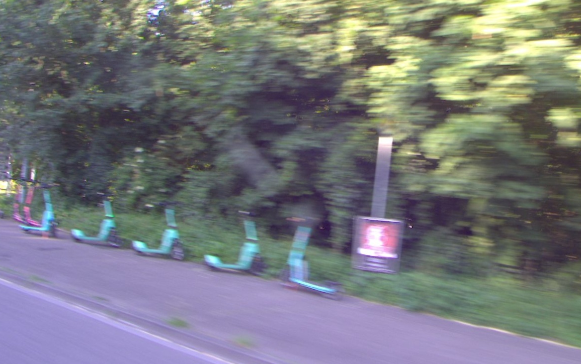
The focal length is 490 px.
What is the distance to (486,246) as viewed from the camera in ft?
28.3

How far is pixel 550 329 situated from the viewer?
6.12 metres

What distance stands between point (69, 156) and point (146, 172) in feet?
10.0

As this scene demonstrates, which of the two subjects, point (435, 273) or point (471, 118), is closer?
point (471, 118)

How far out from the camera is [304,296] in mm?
7912

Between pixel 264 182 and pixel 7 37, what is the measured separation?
6969 mm

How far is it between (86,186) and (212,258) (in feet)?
24.9

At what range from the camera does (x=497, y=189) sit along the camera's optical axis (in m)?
7.35

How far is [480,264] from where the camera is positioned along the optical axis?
28.8 ft

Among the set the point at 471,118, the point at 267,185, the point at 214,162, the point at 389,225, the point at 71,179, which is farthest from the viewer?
the point at 71,179

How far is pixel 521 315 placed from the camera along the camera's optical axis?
6535mm

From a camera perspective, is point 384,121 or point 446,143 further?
point 384,121

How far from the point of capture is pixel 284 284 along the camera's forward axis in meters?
8.35

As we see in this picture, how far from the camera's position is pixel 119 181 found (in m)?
13.9

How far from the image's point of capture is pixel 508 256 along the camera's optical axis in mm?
8435

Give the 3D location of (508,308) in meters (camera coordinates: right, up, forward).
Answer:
(3.18, -1.77, 6.70)

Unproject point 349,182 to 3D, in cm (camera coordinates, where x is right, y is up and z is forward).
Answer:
(114, -2, 939)

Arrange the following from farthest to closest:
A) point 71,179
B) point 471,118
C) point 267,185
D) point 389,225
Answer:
point 71,179
point 267,185
point 389,225
point 471,118

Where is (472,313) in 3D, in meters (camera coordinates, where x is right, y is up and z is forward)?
(2.66, -1.85, 6.79)

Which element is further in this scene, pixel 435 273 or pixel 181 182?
pixel 181 182

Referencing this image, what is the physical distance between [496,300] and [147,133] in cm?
1118

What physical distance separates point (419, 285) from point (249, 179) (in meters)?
6.49

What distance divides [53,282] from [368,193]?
5.54 metres
